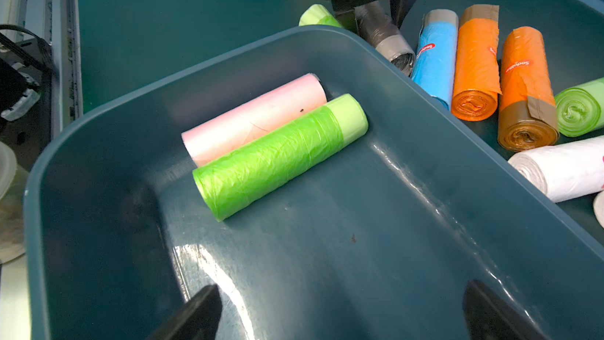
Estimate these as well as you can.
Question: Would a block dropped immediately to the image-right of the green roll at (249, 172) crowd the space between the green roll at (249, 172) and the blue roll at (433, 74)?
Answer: yes

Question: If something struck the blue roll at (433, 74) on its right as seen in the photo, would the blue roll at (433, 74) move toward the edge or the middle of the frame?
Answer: the middle

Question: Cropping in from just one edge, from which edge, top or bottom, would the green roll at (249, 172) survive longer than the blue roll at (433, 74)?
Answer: top

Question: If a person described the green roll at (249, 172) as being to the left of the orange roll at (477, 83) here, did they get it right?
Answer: yes

